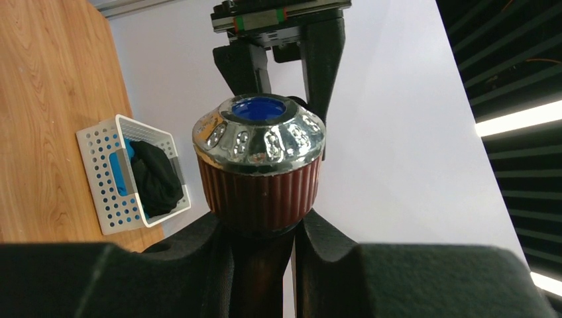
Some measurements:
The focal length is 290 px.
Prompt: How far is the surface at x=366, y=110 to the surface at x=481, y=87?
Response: 189.4 centimeters.

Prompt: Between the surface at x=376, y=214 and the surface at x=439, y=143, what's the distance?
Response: 27.3 centimeters.

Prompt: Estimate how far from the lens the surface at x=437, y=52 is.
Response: 82.6 centimeters.

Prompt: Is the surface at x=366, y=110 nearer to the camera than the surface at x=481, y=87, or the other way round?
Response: The surface at x=366, y=110.

